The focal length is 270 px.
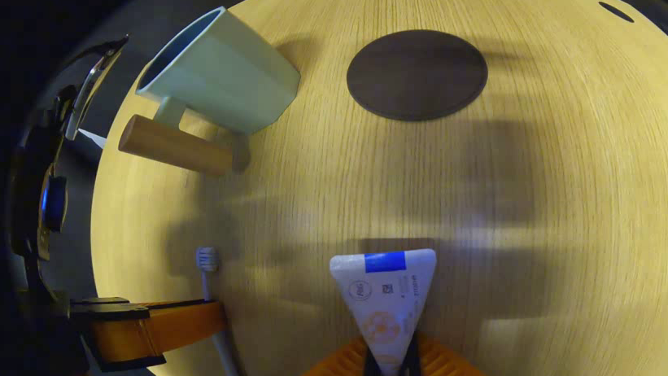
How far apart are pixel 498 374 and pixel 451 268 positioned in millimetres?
66

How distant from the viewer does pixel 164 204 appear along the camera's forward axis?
0.21 meters

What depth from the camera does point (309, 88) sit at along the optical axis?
15.0cm

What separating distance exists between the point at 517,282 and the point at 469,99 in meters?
0.10

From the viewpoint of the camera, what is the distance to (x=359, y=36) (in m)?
0.14

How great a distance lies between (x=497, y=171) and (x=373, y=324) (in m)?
0.09

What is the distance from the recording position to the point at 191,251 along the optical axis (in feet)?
0.58

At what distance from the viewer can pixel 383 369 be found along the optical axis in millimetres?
79

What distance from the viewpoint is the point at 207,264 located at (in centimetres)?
15.2

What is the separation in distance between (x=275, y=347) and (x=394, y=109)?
162 mm

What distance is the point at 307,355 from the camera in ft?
0.38

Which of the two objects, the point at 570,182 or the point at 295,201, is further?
the point at 295,201

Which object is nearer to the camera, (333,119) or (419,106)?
(419,106)

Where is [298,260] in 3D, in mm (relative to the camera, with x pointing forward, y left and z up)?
(129, 19, -41)

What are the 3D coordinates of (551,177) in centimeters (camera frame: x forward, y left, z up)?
(8.2, -8.9, 0.9)

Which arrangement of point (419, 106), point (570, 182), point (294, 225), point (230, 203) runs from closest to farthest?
1. point (570, 182)
2. point (419, 106)
3. point (294, 225)
4. point (230, 203)

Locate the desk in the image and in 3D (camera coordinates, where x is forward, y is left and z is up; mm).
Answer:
[599, 212], at (68, -110, -6)

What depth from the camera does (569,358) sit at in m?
0.06
